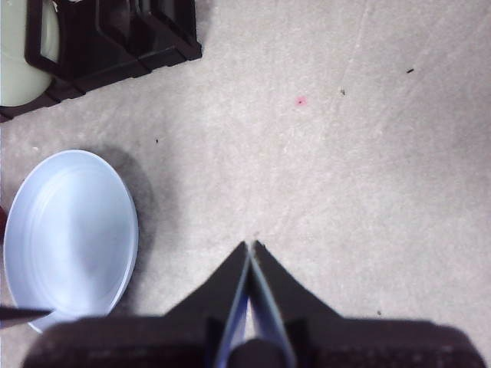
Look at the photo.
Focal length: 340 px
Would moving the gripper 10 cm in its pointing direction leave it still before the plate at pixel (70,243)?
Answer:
Yep
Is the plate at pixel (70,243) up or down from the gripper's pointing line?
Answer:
Down
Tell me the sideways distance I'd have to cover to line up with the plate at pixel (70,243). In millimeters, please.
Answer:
Left 209 mm
